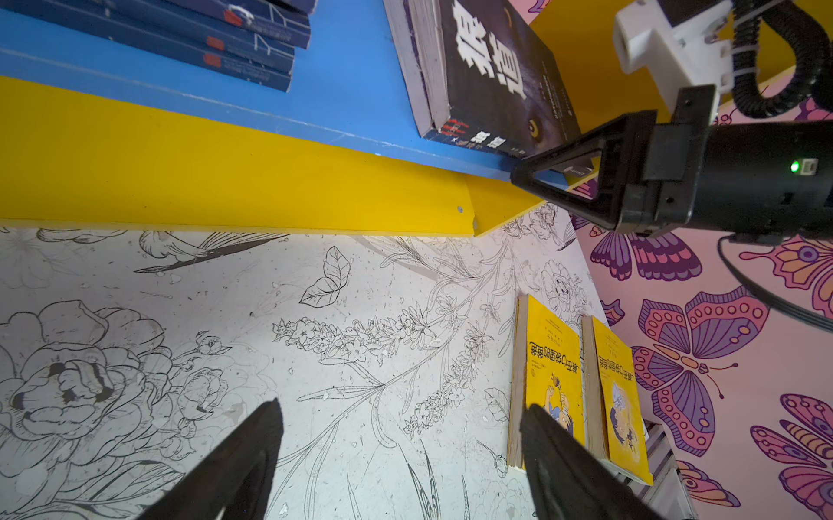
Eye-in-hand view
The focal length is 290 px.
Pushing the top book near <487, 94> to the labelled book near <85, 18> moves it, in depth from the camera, closer
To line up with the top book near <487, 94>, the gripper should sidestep right.
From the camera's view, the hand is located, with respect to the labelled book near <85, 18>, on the right.
